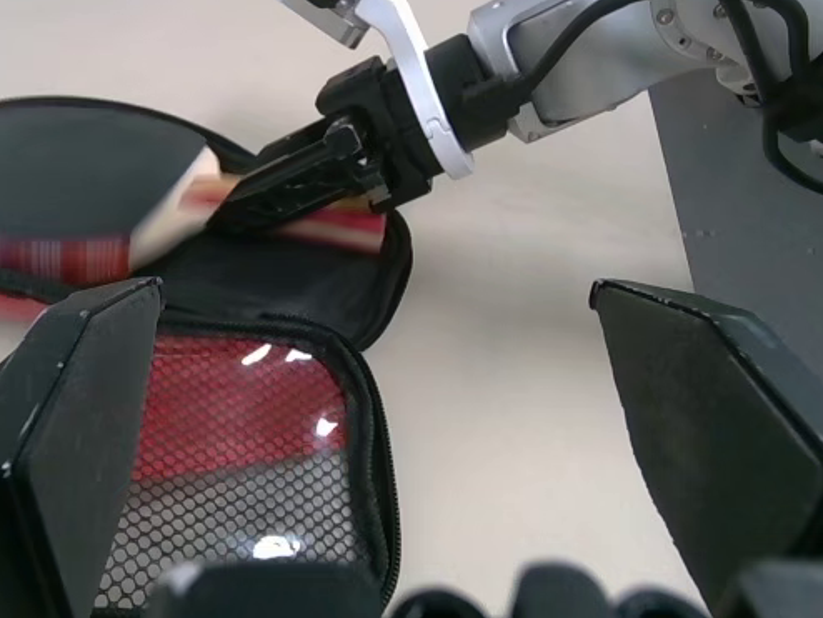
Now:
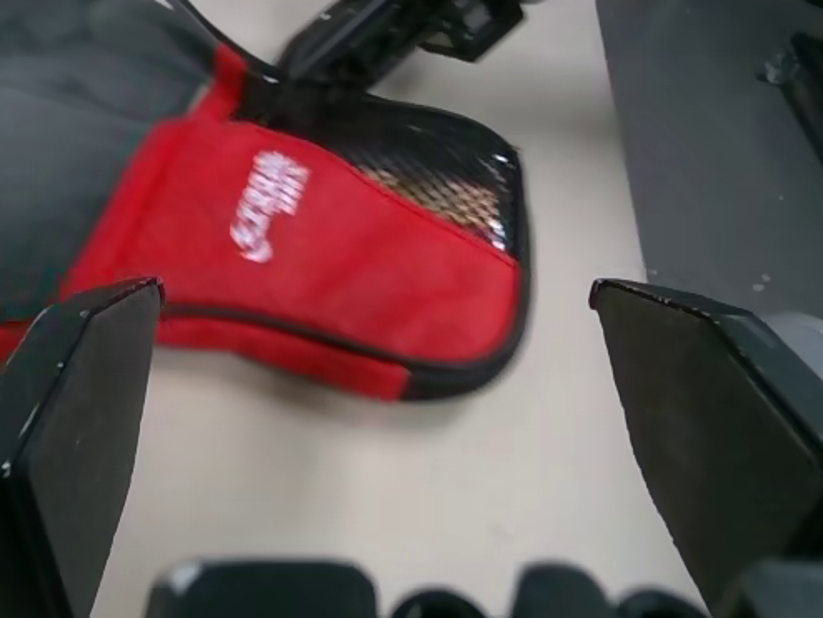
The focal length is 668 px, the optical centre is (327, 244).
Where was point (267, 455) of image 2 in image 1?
out of view
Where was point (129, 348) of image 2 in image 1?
on the gripper
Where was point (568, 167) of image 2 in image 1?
hidden
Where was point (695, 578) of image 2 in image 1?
on the gripper
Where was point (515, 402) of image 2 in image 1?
out of view
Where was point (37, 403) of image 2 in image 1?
on the gripper
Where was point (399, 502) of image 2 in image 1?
out of view
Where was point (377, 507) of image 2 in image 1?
out of view
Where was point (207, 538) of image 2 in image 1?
out of view
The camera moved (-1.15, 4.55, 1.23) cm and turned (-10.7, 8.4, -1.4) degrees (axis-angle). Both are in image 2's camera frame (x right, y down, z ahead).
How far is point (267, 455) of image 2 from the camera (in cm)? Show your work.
Match in image 1: out of view, so can't triangulate
Depth ≈ 16.9 cm
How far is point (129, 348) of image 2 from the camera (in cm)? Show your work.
Match in image 1: it moves with the camera, so can't triangulate
Depth ≈ 8.7 cm
